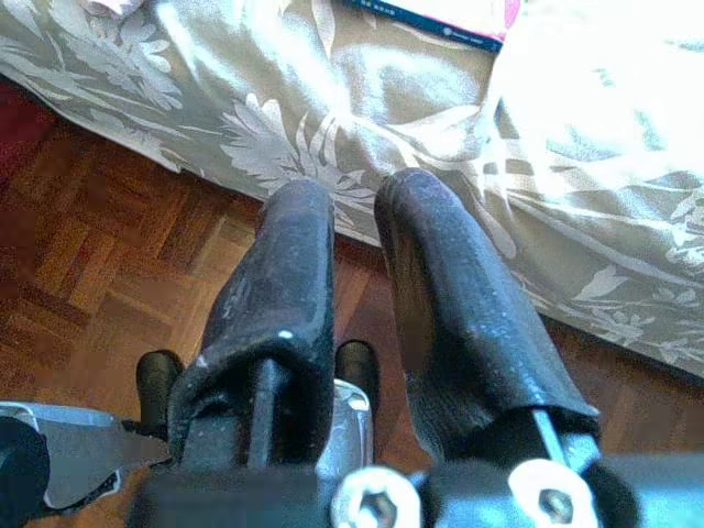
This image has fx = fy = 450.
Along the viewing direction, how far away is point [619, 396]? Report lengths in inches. 26.0 in
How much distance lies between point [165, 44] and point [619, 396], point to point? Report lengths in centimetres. 73.4 cm
